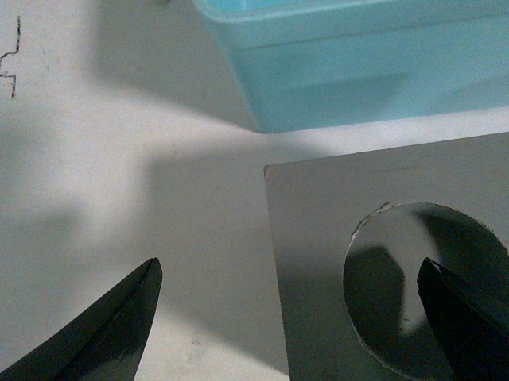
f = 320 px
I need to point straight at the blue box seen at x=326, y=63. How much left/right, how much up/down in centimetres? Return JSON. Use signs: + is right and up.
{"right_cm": 1.9, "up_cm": 5.3}
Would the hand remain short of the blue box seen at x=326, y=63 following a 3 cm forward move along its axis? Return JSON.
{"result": true}
